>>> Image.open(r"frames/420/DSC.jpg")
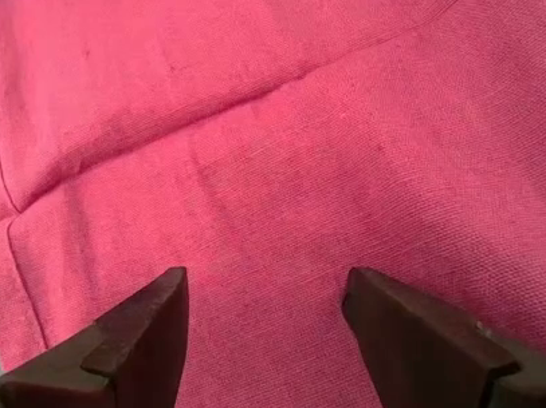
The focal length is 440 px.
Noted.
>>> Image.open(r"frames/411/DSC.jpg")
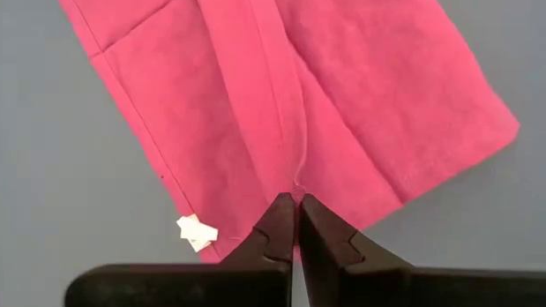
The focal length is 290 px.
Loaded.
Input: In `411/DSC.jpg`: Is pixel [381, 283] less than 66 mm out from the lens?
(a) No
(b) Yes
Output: b
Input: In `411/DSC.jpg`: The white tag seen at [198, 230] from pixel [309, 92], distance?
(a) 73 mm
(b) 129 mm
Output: b
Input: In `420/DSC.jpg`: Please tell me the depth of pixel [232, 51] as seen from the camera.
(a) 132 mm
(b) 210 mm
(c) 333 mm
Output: a
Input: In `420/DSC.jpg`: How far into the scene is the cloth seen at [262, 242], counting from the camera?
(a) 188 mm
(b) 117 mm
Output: b
